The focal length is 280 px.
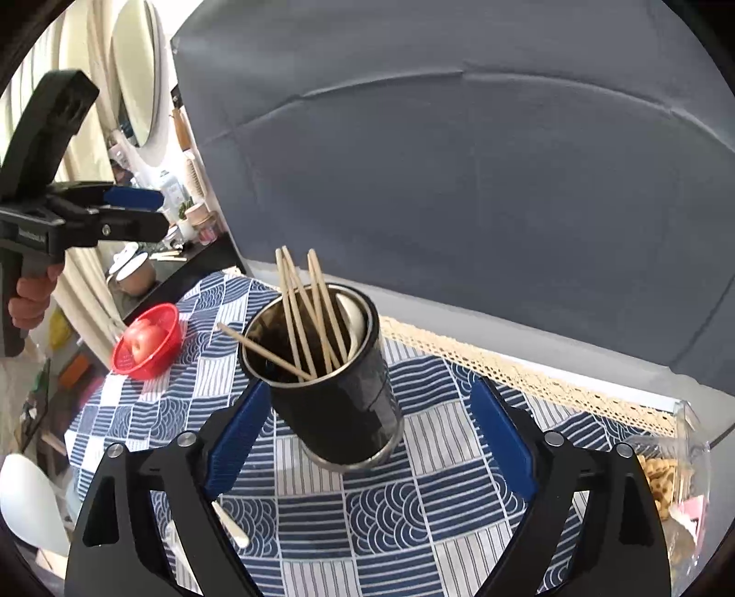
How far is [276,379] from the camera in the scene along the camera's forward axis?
20.7 centimetres

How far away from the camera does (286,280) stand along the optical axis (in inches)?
8.67

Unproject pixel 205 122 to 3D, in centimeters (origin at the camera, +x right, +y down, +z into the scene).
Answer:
(-32.2, -36.5, 41.0)

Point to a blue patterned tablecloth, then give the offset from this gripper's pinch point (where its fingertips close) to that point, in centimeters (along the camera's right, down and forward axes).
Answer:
[390, 519], offset (2.1, 16.3, 7.9)

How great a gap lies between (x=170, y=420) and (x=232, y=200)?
1.467 feet

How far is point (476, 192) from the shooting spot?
26.4 centimetres

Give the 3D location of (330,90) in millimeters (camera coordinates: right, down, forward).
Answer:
(-43, -254, 262)

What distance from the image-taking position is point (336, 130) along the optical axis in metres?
0.299

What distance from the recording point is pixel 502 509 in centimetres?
19.1

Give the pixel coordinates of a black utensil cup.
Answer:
[340, 395]

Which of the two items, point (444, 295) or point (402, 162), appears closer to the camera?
point (402, 162)

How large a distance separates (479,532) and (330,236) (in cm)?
43.6

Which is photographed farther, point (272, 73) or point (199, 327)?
point (199, 327)

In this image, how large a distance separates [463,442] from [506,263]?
0.204 meters

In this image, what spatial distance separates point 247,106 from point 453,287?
42.0 cm

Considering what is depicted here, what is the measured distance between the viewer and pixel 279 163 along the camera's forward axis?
38.7 cm

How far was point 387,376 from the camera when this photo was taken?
0.216 metres

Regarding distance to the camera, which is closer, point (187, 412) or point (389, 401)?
point (389, 401)

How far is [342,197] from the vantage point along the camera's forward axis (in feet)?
1.210
